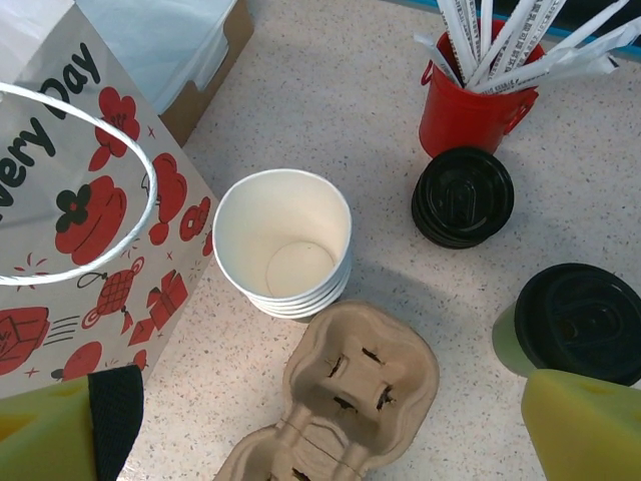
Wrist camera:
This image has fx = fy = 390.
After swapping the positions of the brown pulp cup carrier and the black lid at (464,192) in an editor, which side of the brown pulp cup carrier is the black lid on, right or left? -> Left
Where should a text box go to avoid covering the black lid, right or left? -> Left
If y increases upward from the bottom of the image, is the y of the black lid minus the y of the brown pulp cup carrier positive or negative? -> Positive
